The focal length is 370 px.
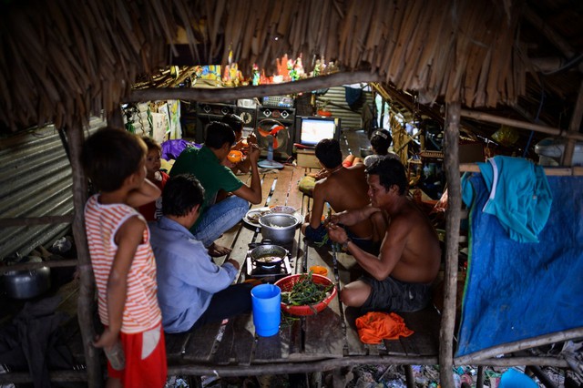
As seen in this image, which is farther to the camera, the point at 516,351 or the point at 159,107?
the point at 159,107

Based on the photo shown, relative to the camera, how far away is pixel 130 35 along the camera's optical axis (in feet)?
7.97

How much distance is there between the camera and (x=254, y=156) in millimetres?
4613

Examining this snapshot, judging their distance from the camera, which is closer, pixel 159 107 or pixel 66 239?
pixel 66 239

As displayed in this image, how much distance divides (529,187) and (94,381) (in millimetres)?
3713

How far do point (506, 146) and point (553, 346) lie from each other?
8.97ft

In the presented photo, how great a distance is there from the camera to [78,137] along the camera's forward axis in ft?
8.71

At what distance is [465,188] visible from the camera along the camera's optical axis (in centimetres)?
293

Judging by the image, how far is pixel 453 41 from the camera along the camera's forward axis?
251 cm

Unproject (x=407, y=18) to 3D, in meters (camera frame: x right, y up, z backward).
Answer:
(0.77, 1.17, -2.48)

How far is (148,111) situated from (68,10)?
619 cm

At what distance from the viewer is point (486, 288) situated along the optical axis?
3.04m

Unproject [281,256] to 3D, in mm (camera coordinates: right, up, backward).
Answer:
(-119, -707, -4219)

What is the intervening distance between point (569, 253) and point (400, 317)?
1.46m

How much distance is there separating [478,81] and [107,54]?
2.52 m

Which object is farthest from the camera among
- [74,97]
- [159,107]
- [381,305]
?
[159,107]

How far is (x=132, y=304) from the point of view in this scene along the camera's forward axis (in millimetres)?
2434

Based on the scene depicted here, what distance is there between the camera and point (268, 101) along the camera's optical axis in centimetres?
931

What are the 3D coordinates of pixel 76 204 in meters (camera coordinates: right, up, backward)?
(-1.59, -0.08, -2.76)

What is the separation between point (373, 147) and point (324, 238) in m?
2.46

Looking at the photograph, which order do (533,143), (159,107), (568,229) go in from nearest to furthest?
(568,229) → (533,143) → (159,107)

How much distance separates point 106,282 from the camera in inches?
96.3
